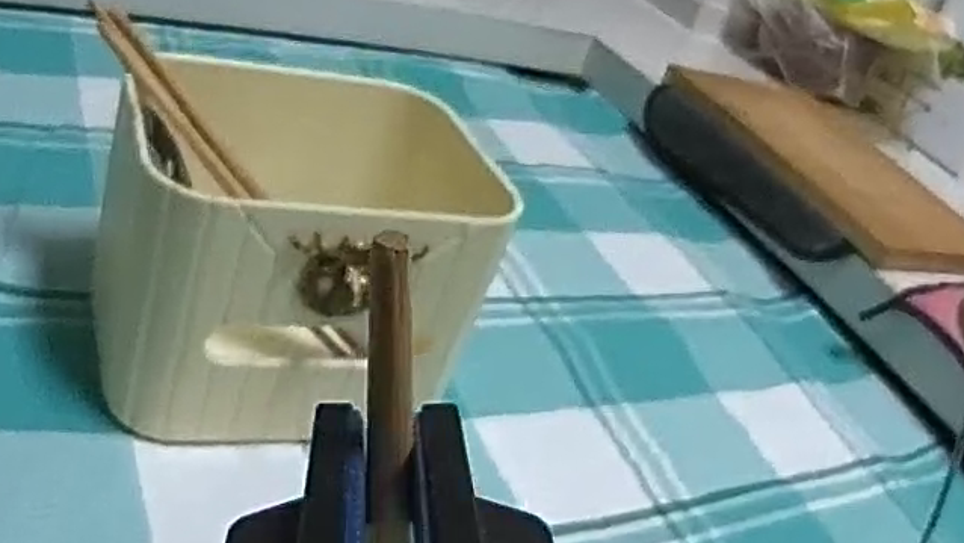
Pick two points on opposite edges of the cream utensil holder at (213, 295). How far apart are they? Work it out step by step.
True size: about 17.7 cm
Edges: (281, 440), (327, 75)
Apparent size = sqrt((327 - 281)^2 + (440 - 75)^2) = 368 px
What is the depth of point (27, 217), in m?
0.488
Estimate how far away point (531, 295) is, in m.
0.573
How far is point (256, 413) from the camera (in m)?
0.387
